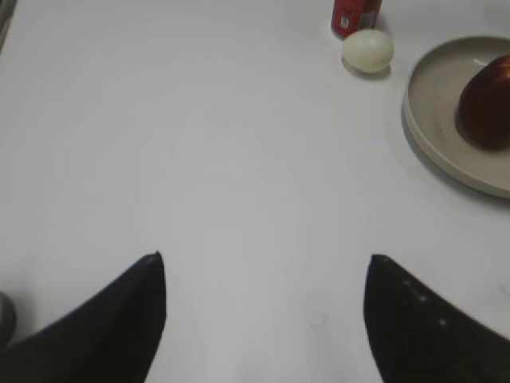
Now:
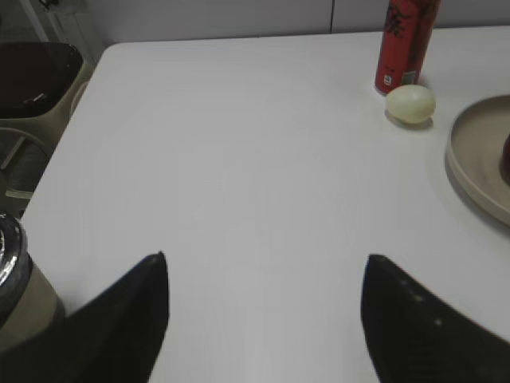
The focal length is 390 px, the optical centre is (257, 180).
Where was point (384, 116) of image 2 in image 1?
[341, 64]
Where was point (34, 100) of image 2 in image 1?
out of view
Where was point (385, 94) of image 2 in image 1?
[342, 38]
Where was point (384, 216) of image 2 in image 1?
[341, 180]
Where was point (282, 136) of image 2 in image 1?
[233, 93]
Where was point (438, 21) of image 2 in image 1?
out of view
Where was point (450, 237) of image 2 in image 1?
[405, 198]
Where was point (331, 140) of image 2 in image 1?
[286, 96]
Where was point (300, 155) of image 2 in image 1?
[253, 116]
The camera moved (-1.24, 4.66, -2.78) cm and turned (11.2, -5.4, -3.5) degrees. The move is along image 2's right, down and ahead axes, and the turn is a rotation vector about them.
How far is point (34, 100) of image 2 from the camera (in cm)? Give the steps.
Match in image 1: out of view, so can't triangulate
Depth by eye: about 96.2 cm
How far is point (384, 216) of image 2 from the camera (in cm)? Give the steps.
Match in image 1: (341, 180)
Lens distortion: small
Without the rotation = (341, 180) rotated by (-11.2, 5.4, 3.5) degrees = (380, 265)
Shift in y = 265 - 216 = 49 px
Pixels from centre = 265 - 180 = 85 px
Depth = (focal length * move down - pixels from centre * move ahead) / shift = (390 * 4.66 - 85 * (-2.78)) / 49 = (1817.4 - (-236.3)) / 49 = 2053.7 / 49 = 41.9 cm
